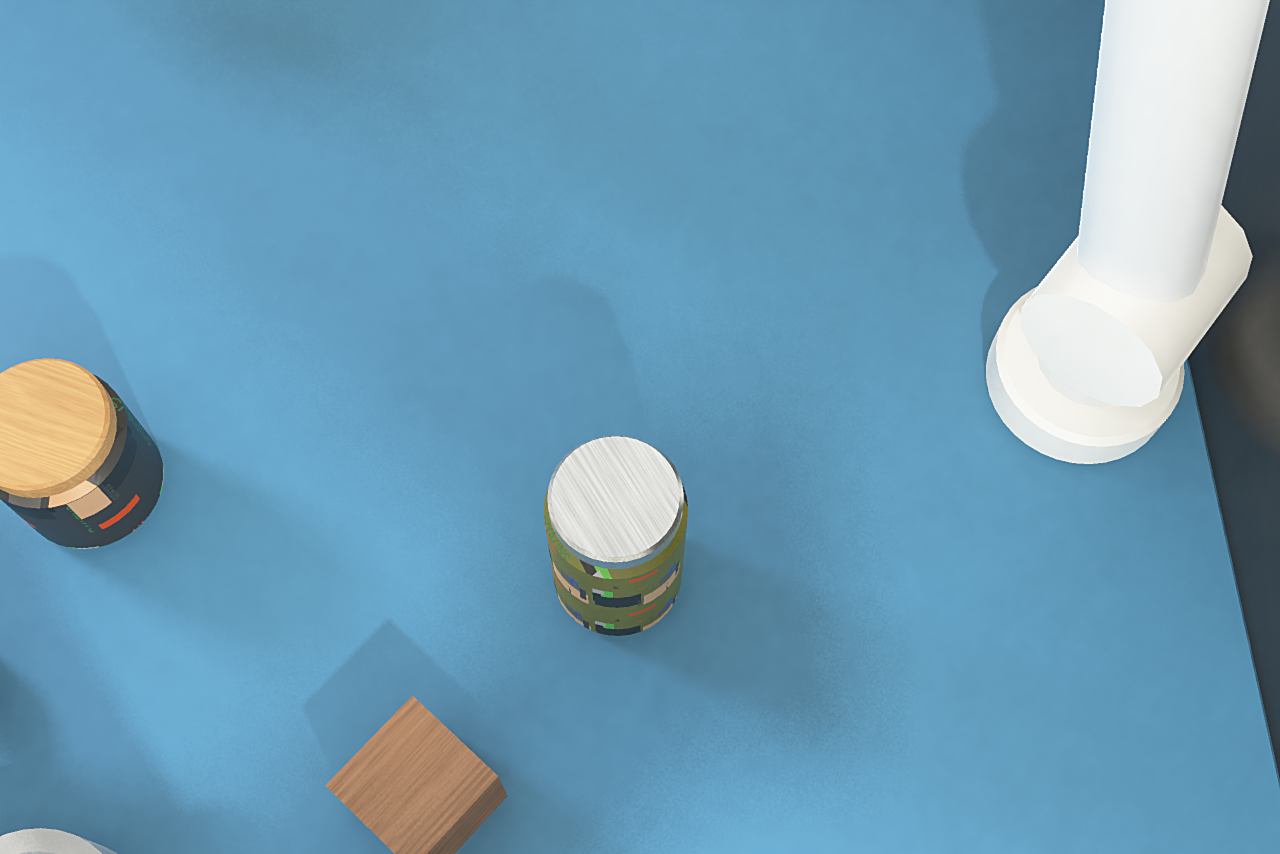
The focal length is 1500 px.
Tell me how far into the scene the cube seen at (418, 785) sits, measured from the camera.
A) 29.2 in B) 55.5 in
A)
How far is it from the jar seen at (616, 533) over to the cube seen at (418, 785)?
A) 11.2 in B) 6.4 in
B)
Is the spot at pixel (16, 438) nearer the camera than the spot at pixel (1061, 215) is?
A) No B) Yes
B)
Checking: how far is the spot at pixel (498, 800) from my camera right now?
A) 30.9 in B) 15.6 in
A)
